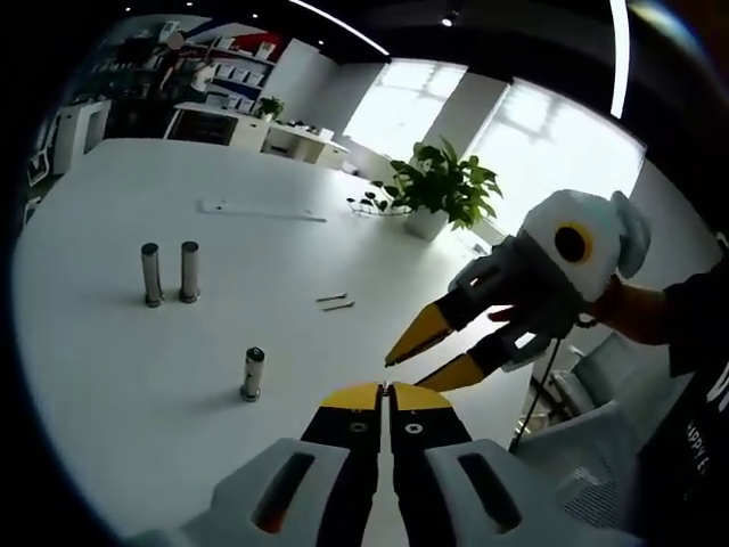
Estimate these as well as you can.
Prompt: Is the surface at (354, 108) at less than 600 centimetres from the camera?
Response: yes

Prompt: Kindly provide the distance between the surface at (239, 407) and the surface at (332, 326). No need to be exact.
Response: They're about 16 centimetres apart.

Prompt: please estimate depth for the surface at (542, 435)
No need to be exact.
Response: The camera is 23 centimetres from the surface at (542, 435).

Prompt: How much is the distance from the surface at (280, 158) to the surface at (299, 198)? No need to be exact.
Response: ~46 centimetres

